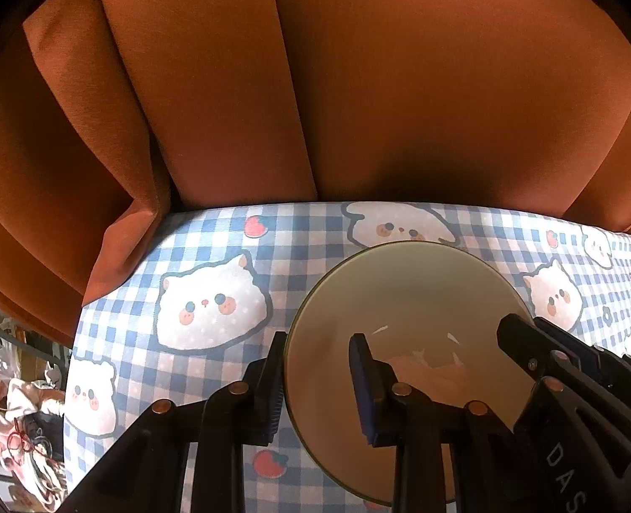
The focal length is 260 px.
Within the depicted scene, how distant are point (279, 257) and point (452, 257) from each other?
0.137m

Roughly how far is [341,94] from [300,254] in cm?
12.9

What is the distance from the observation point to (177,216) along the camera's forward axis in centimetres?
24.4

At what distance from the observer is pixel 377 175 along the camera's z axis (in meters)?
0.217

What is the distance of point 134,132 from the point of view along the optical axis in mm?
123

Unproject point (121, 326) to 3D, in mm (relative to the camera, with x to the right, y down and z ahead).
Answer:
(-179, 61, 182)

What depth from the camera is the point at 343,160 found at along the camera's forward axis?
203 mm

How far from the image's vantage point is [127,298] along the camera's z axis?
0.198 metres

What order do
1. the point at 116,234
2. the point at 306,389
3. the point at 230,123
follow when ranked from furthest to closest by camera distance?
the point at 116,234 > the point at 230,123 > the point at 306,389

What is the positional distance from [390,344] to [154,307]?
192mm

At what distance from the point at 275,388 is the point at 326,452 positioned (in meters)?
0.035

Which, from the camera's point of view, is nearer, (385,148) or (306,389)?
(306,389)

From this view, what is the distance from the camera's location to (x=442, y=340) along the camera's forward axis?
0.419 feet

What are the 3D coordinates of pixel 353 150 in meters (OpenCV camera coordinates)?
(0.030, -0.085, 0.194)

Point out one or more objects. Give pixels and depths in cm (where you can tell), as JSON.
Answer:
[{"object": "blue checked tablecloth", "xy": [214, 239], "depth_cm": 22.7}, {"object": "pale olive bowl", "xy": [407, 297], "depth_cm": 13.0}, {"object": "floor", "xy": [5, 489]}]

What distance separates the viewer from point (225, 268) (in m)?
0.211

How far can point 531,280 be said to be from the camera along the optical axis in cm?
19.0

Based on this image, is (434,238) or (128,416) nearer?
(128,416)
